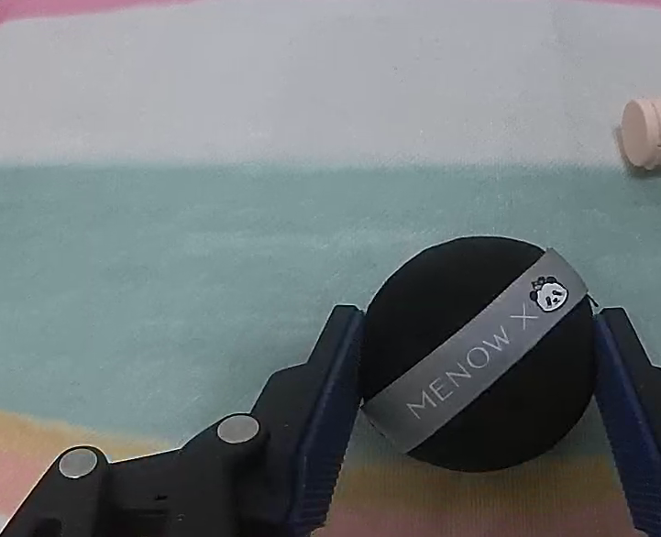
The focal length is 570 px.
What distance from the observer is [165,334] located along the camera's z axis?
15.2 cm

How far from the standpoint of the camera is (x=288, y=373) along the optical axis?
4.06 inches

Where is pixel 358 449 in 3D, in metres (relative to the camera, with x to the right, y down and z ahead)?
(0.005, 0.044, 0.133)

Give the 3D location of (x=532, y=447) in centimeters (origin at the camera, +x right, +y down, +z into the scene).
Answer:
(4.0, 3.9, 10.9)

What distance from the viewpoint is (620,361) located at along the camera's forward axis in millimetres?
92

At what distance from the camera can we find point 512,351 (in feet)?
0.359

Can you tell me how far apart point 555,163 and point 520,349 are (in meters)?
0.072

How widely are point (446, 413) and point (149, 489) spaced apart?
0.059 meters

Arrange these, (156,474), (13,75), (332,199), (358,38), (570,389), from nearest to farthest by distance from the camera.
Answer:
(156,474) < (570,389) < (332,199) < (358,38) < (13,75)

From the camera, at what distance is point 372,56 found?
18.2 cm

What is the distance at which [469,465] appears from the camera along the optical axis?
11.0 cm

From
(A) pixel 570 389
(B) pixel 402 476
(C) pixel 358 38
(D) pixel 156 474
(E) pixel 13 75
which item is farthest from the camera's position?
(E) pixel 13 75

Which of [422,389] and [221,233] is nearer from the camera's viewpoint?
[422,389]

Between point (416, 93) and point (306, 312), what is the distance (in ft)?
0.258

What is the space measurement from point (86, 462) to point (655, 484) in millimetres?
86

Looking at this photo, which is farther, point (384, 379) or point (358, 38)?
point (358, 38)

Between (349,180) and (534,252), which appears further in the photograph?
(349,180)

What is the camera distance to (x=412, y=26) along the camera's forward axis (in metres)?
0.186

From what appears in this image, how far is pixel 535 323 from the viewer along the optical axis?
111 mm

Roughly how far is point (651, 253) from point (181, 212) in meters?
0.138

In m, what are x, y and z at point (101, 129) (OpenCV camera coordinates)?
(-0.085, -0.045, 0.187)

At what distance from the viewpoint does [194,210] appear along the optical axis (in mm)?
167

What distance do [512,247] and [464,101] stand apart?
6.8cm
